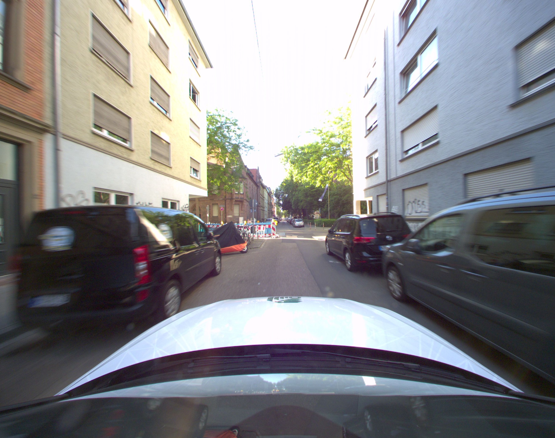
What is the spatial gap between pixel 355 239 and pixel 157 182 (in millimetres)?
9923

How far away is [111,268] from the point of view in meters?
2.64

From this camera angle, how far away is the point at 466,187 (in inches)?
256

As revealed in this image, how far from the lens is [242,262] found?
24.2ft

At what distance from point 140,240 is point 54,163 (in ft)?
19.1

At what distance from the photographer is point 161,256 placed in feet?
9.73

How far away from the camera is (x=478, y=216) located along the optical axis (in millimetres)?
2269

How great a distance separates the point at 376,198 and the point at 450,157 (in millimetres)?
5719

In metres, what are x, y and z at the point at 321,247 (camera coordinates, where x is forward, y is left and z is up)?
(11.07, -2.16, -1.54)

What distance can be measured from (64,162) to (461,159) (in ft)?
39.6

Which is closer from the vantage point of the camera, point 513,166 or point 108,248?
point 108,248

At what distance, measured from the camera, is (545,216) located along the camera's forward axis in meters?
1.70

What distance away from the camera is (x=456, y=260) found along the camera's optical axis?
8.05 ft

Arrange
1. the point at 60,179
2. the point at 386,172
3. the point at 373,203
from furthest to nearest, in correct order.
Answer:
the point at 373,203 > the point at 386,172 > the point at 60,179

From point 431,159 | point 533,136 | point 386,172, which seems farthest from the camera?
point 386,172

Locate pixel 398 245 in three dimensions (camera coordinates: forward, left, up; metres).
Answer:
(3.79, -2.13, -0.50)

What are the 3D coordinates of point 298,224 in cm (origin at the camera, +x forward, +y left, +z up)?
(3481, -285, -117)

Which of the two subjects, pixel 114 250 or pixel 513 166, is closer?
pixel 114 250

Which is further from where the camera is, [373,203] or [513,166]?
[373,203]

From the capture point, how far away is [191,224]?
169 inches

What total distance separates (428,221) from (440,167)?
232 inches

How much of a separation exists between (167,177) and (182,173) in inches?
72.3

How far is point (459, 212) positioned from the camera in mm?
2522
